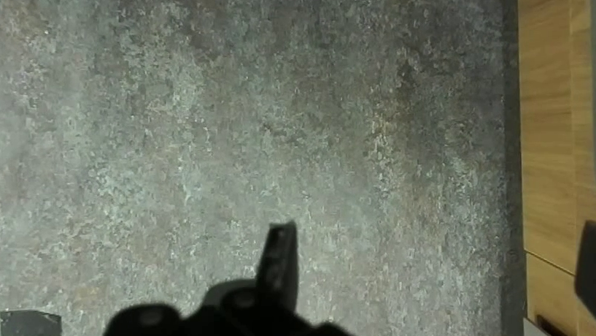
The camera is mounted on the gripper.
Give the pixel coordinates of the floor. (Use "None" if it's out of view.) <338, 132>
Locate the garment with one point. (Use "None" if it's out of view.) None
